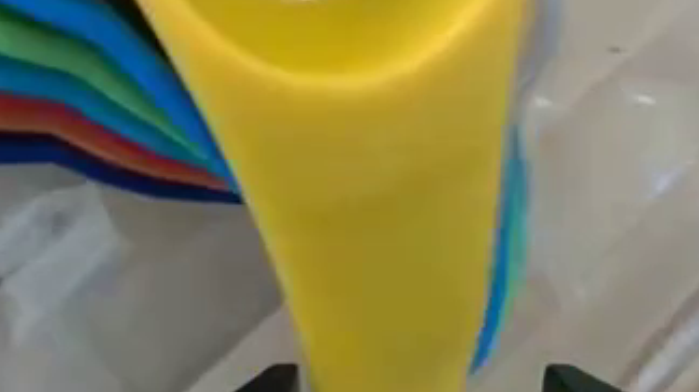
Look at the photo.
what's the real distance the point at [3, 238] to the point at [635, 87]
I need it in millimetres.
Roughly 195 mm.
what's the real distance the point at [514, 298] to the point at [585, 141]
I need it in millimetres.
Roughly 57 mm.
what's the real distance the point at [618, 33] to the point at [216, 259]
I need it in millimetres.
Roughly 143 mm.
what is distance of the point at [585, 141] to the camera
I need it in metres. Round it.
Roughly 0.23 m.
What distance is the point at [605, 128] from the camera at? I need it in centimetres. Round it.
Roughly 23 cm.
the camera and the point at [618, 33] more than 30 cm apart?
No.
